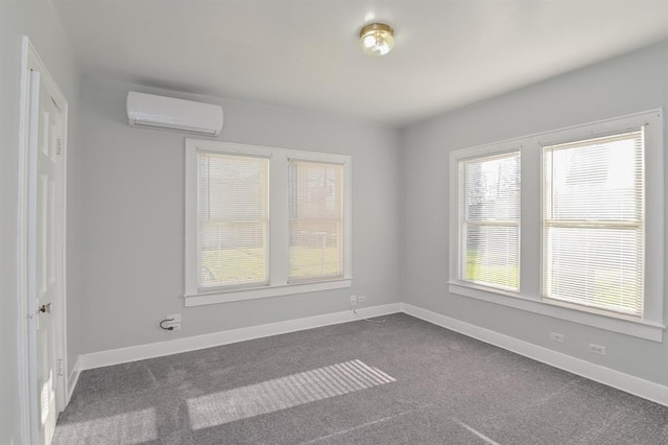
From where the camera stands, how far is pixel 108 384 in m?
2.81

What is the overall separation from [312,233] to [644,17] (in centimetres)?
345

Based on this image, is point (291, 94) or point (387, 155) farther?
point (387, 155)

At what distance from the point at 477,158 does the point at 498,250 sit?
42.0 inches

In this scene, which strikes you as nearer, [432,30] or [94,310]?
[432,30]

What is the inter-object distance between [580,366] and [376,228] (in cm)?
269

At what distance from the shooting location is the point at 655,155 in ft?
8.39

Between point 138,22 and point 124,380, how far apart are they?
2.78 metres

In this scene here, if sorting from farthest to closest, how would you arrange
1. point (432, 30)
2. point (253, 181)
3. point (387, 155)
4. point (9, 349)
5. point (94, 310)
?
1. point (387, 155)
2. point (253, 181)
3. point (94, 310)
4. point (432, 30)
5. point (9, 349)

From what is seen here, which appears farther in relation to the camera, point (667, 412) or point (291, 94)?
point (291, 94)

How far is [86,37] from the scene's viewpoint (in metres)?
2.48

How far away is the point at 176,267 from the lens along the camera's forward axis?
3.52 m

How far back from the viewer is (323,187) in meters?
4.43

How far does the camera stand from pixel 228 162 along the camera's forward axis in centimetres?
377

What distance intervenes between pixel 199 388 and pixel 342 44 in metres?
2.93

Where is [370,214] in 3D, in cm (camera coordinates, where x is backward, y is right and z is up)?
(-479, 50, 11)

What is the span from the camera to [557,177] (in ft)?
10.5

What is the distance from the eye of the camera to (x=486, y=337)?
3.79 m

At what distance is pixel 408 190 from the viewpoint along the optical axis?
491 centimetres

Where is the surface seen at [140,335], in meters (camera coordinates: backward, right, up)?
(-3.35, -1.89, -1.11)

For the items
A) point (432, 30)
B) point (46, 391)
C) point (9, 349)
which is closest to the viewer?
point (9, 349)

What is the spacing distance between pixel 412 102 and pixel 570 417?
126 inches

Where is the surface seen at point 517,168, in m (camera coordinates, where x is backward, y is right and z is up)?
(-3.54, 1.90, 0.56)
